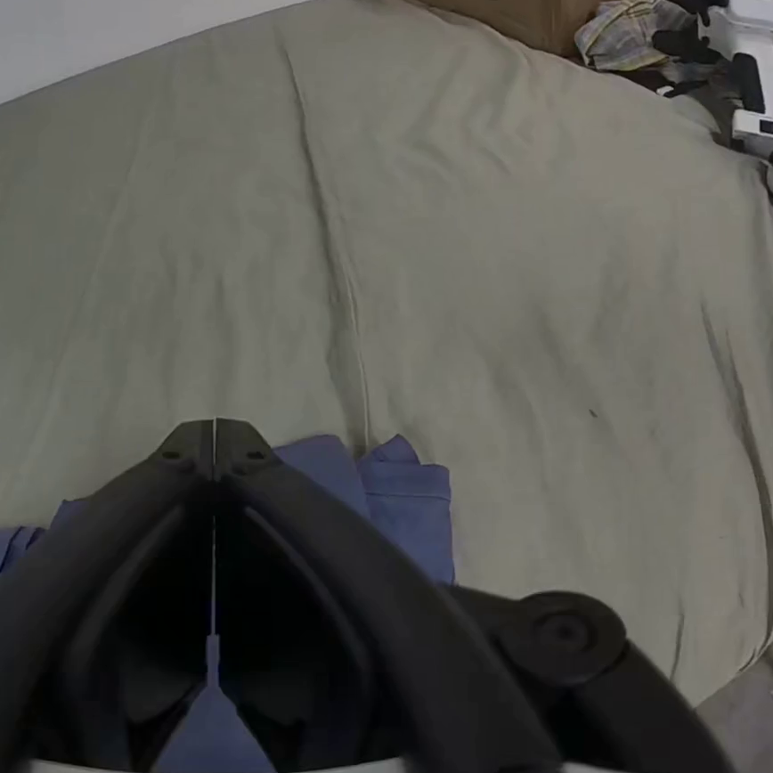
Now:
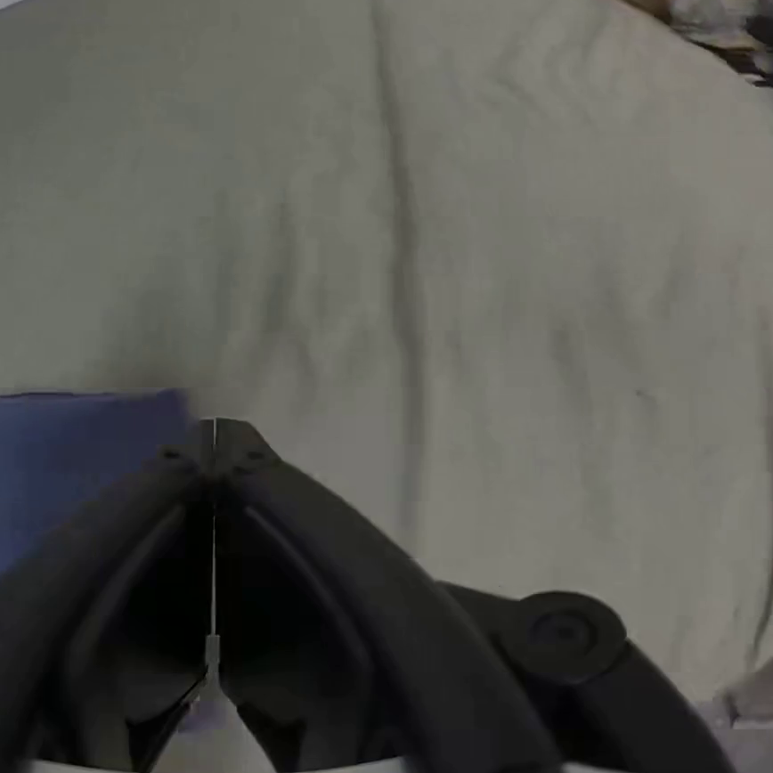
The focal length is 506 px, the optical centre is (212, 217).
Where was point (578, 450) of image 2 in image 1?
[536, 478]
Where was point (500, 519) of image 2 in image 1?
[467, 558]
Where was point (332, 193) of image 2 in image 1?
[264, 277]
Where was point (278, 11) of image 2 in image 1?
[202, 110]
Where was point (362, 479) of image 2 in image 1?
hidden
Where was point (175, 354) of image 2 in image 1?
[128, 448]
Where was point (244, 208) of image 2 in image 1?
[182, 302]
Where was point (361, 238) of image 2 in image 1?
[295, 315]
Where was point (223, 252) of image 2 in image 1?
[165, 346]
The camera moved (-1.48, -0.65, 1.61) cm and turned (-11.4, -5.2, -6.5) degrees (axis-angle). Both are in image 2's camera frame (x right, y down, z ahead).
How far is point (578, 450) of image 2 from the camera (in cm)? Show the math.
In image 1: (536, 478)
Lens distortion: too large to triangulate
Depth ≈ 19.5 cm
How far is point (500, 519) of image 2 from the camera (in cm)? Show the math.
In image 1: (467, 558)
Lens distortion: too large to triangulate
Depth ≈ 18.6 cm
